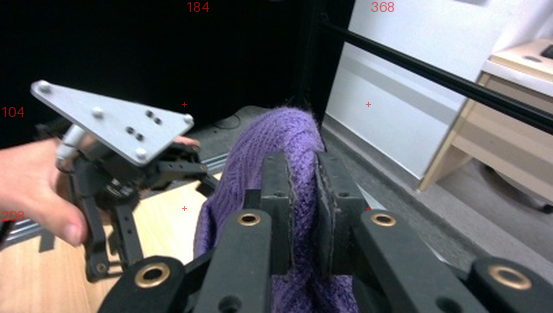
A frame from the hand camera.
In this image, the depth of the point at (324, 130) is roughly 1.88 m.
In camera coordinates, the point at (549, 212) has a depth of 1.44 m.
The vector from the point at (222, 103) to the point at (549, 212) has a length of 1.84 m.
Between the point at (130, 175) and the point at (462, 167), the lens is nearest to the point at (130, 175).
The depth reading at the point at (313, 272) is 0.09 m.
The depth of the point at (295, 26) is 1.67 m.
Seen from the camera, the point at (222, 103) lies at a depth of 1.70 m.
